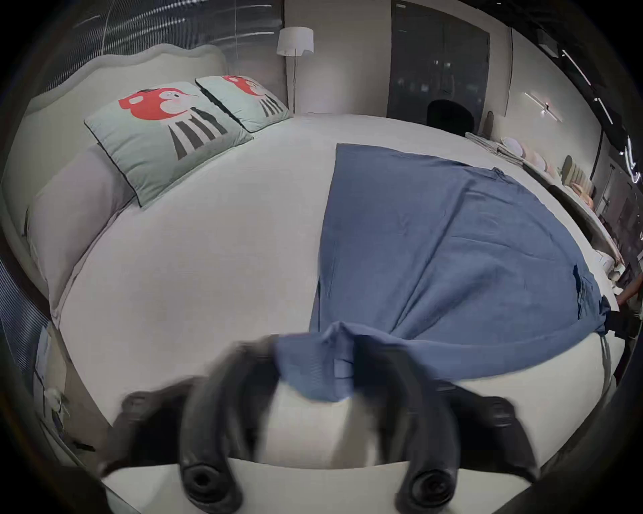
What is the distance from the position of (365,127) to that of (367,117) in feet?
1.31

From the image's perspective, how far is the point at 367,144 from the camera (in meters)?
0.43

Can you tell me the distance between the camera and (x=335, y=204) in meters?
0.23

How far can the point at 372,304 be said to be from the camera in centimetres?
13.7

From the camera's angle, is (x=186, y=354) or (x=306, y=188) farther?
(x=306, y=188)

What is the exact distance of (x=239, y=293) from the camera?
15.0 cm

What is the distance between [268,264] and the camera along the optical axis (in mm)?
171

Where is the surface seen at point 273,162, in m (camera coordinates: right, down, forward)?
(-0.097, -0.188, 0.345)

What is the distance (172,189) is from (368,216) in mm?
394

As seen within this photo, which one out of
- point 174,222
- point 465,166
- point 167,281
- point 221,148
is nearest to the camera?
point 167,281

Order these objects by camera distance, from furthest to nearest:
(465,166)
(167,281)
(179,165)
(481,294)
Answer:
(465,166) → (179,165) → (167,281) → (481,294)

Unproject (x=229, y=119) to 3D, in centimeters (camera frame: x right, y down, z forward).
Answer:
(-27.6, -40.8, 42.6)

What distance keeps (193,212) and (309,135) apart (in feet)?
1.43

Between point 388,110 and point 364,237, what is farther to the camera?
point 388,110

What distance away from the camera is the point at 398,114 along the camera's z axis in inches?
79.06

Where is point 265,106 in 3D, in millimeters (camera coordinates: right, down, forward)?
(-252, -671, 657)

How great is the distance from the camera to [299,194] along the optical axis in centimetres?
25.1

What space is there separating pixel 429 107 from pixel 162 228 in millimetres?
2170

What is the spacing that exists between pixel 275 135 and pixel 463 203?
578 mm

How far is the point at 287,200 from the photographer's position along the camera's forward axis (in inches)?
9.51

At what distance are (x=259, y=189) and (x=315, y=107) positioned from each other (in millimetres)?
2653

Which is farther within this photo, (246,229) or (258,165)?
(258,165)

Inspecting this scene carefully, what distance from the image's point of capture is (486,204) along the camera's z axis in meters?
0.24
